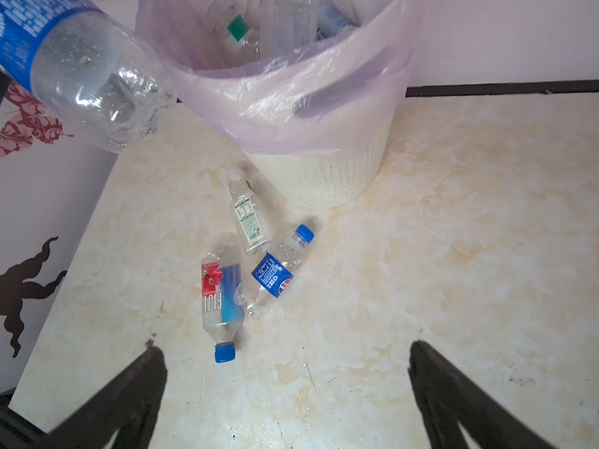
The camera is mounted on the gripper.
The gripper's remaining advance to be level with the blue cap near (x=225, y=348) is 19 cm.
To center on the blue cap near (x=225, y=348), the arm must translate left.
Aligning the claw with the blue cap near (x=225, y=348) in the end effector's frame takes 9 cm to the left and 25 cm down.
